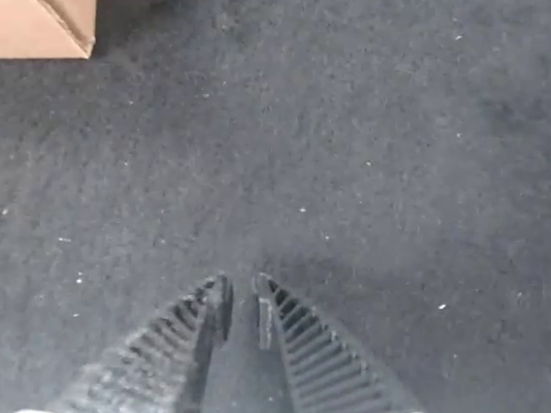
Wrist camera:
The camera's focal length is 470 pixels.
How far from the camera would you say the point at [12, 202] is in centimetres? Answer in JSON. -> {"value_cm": 13.8}
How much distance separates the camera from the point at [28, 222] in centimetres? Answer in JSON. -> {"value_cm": 13.7}
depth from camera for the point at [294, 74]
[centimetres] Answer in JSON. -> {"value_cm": 14.3}
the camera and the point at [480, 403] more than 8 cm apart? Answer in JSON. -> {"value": true}
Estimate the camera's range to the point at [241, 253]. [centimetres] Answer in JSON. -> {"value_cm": 13.5}
